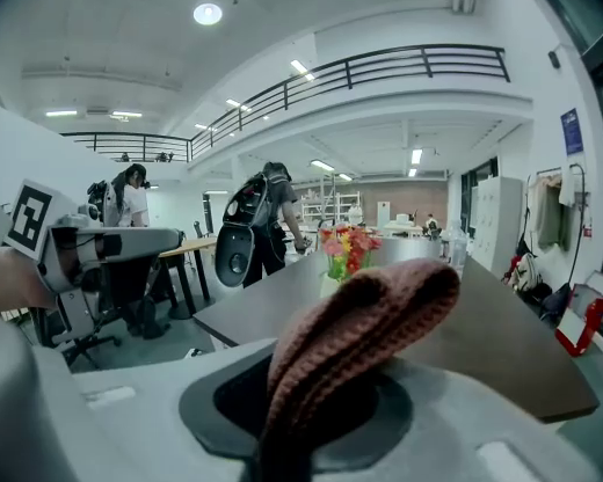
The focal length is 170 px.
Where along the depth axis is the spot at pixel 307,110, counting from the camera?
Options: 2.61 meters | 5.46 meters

2.61 meters

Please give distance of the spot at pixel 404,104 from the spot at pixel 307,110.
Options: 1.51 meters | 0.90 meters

1.51 meters

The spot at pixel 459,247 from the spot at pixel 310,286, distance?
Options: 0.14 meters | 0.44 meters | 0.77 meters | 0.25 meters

0.44 meters

